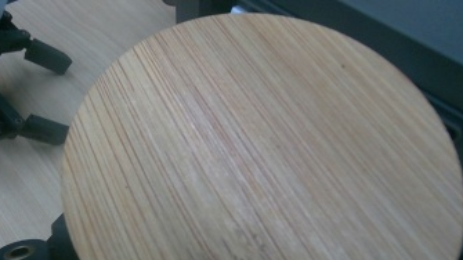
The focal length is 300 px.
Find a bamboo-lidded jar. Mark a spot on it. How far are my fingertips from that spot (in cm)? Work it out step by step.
Where the fingertips would meet: at (230, 183), depth ≈ 11.2 cm
Bamboo-lidded jar: at (264, 180), depth ≈ 6.2 cm
Ahead = object depth − fingertip depth = 6.2 − 11.2 = -5.0 cm
Right of the fingertips ≈ 0.3 cm
Down from the fingertips ≈ -0.4 cm
Total distance = √(ahead² + right² + down²) = √((-5.0)² + 0.3² + (-0.4)²) = 5.0 cm
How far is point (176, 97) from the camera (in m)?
0.070
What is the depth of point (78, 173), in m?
0.065
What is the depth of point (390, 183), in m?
0.060
